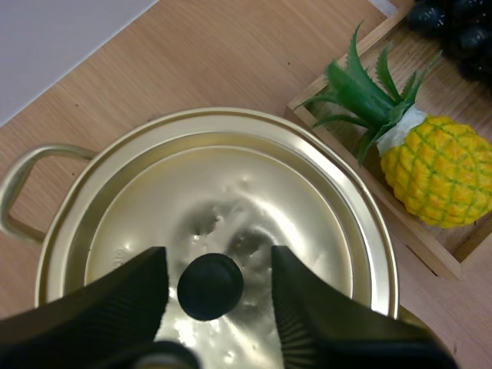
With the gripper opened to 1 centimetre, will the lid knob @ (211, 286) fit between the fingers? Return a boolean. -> False
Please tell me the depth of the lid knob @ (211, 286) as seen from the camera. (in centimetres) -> About 11.6 centimetres.
